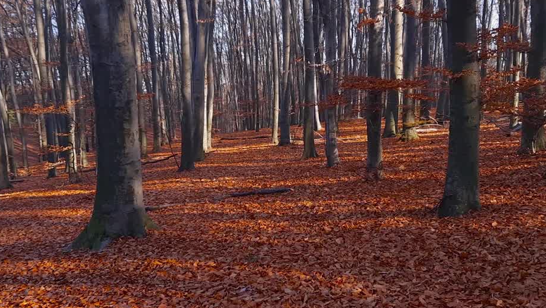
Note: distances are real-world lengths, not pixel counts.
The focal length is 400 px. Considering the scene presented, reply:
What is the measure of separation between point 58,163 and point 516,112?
13004 mm

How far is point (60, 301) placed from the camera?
5.07 meters

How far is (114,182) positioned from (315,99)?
8.14m

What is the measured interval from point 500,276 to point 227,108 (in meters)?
40.1

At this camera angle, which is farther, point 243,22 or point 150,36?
point 243,22

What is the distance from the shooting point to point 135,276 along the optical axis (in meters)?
5.53

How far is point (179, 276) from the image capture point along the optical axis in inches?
211

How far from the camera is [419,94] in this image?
8642 mm

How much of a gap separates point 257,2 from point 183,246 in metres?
31.9

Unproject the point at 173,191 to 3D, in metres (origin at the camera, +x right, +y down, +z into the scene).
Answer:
(-2.74, 1.05, 11.29)

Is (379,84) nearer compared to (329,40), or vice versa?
(379,84)

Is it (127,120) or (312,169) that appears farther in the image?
(312,169)

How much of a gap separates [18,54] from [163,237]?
25.5m

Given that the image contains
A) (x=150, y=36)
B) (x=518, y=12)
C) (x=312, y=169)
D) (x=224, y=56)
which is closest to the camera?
(x=312, y=169)

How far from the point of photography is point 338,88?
9252 millimetres

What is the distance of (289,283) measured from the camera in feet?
15.7

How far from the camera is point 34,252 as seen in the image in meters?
7.09

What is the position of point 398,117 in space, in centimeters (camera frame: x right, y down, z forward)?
(561, -163, 1746)

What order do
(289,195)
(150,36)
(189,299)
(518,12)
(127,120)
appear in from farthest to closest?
1. (150,36)
2. (518,12)
3. (289,195)
4. (127,120)
5. (189,299)

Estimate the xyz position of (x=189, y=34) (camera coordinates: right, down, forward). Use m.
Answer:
(-3.16, -4.56, 15.56)

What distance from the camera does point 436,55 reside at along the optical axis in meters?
33.3

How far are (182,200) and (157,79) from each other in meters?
13.6

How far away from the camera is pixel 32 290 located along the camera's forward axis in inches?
216
